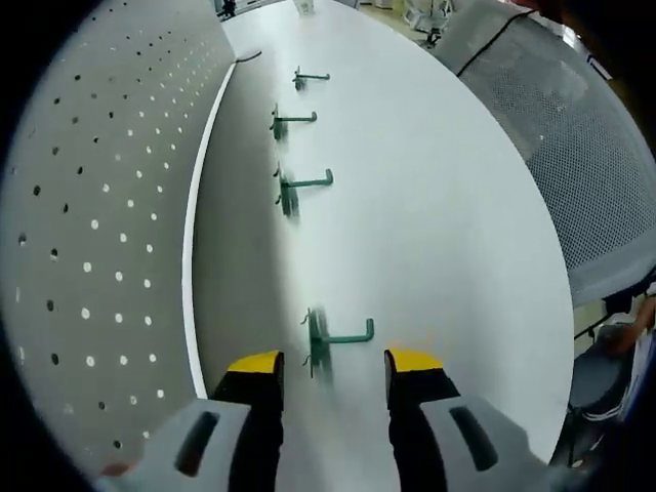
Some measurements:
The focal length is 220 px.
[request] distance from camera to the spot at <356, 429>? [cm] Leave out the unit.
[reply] 11.4
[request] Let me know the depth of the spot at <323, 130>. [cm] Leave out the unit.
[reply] 18.4
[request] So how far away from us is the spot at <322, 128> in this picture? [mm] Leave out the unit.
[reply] 185
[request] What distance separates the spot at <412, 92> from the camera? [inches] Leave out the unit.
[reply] 7.6
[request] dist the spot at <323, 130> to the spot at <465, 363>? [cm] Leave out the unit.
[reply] 23.1
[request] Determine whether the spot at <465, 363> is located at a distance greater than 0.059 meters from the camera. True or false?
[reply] True
